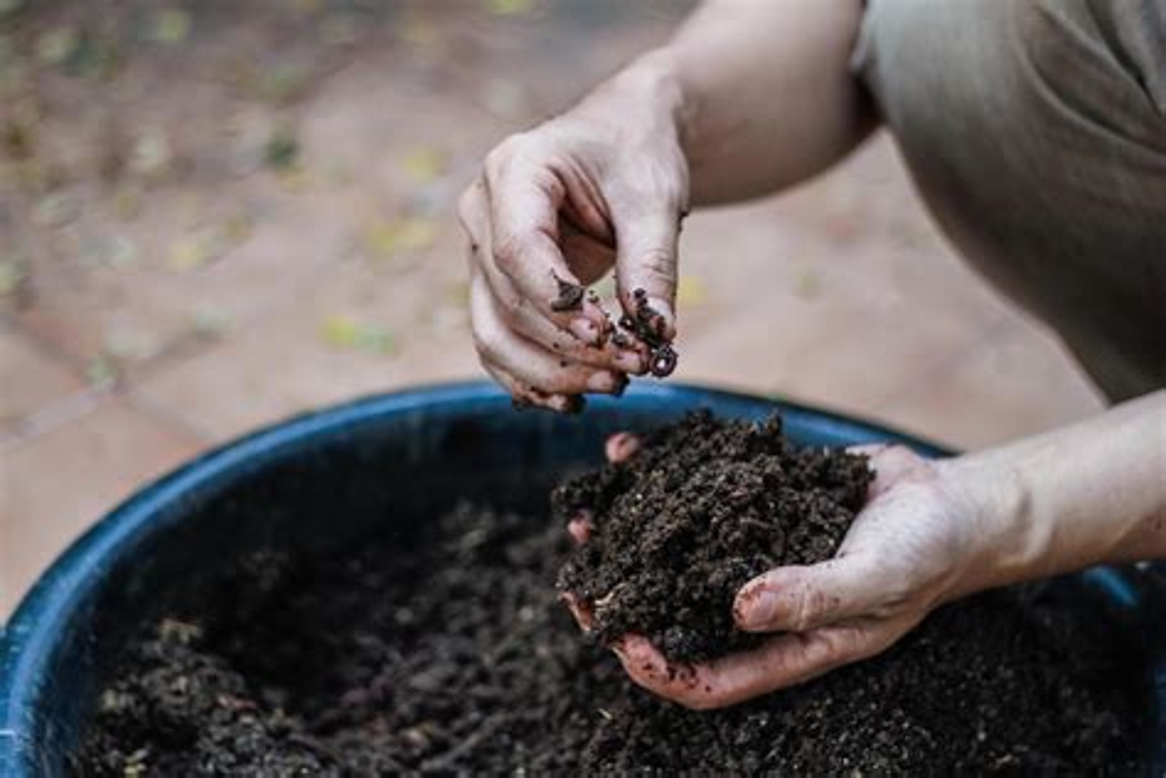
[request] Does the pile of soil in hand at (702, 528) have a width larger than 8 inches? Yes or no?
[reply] No.
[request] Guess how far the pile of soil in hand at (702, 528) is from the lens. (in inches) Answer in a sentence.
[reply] I'd estimate 36.1 inches.
